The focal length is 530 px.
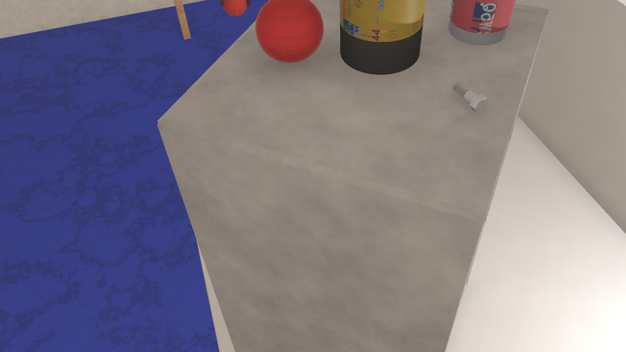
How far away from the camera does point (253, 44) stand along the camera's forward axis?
0.618 meters

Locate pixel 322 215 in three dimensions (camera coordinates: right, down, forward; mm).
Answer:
(9, 38, 512)

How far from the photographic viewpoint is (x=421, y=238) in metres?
0.471

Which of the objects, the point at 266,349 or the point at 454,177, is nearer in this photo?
the point at 454,177

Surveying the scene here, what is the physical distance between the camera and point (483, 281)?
1.076 meters

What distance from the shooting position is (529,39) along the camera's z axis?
598mm

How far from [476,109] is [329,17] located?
0.234 m

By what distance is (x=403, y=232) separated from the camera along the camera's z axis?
47.7cm

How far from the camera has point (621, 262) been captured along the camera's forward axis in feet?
3.580

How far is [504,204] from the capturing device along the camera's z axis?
47.68 inches

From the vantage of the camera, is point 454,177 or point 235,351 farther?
point 235,351

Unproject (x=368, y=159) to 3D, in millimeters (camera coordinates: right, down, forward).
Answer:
(50, -15, 480)

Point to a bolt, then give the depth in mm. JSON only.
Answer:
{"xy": [471, 97], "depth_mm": 515}

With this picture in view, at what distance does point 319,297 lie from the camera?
62.9 cm

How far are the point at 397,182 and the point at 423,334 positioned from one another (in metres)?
0.215

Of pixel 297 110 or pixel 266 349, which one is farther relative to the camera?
pixel 266 349

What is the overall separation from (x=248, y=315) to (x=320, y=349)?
11.3cm

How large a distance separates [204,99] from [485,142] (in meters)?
0.281
